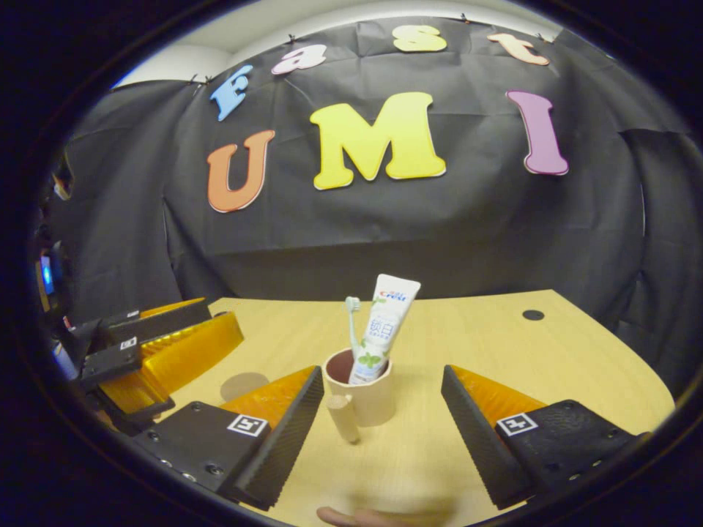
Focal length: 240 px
From the lens, the spot at pixel (463, 364) is about 12.4 inches away.
Judging by eye, the spot at pixel (425, 245) is 22.3 inches from the camera.
In the real scene, the spot at pixel (463, 364) and the spot at pixel (376, 191) are separated by 19.5 inches, point to point.
The z-distance from the camera to the spot at pixel (299, 294) is 27.3 inches.
